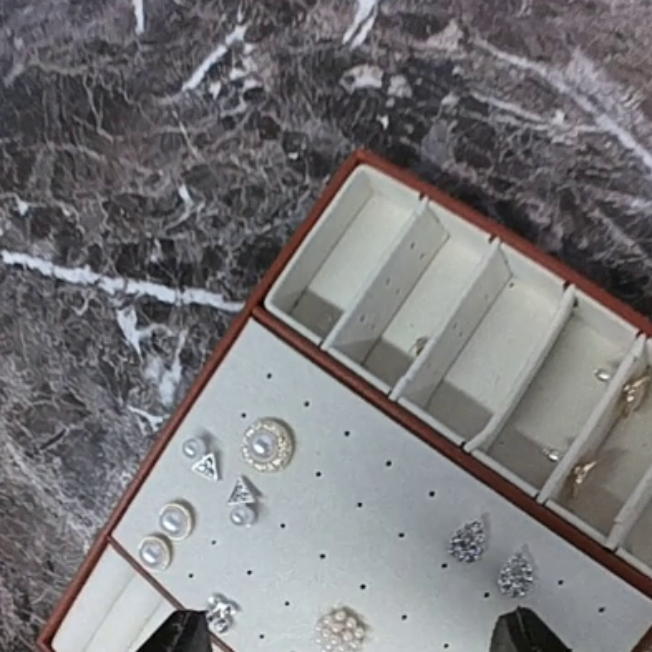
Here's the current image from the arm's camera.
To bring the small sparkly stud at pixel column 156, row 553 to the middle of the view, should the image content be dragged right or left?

Right.

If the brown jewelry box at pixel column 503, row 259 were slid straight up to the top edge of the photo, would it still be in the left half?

No.

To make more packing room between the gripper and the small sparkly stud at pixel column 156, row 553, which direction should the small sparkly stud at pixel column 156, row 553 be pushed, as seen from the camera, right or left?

Left.

